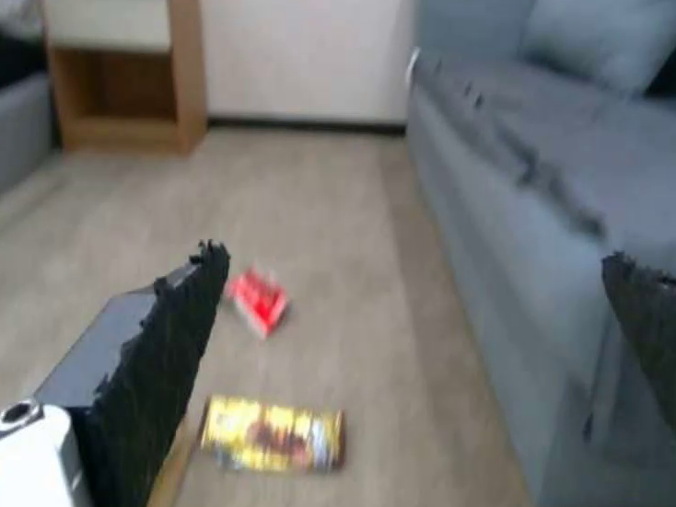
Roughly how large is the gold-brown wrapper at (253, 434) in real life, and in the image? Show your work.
Real span ≈ 21.1 cm
Endpoints: (201, 428), (344, 447)
Span in pixels = √((344 − 201)² + (447 − 428)²) = 144 px
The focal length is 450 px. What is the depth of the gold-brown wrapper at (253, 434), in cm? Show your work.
Depth = focal length × real span / span in pixels = 450 × 21.1 / 144 = 65.9 cm
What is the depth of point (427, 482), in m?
0.641
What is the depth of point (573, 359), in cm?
49.0
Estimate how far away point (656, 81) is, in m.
1.232
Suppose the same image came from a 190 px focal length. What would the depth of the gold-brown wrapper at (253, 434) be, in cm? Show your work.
Depth = focal length × real span / span in pixels = 190 × 21.1 / 144 = 27.8 cm
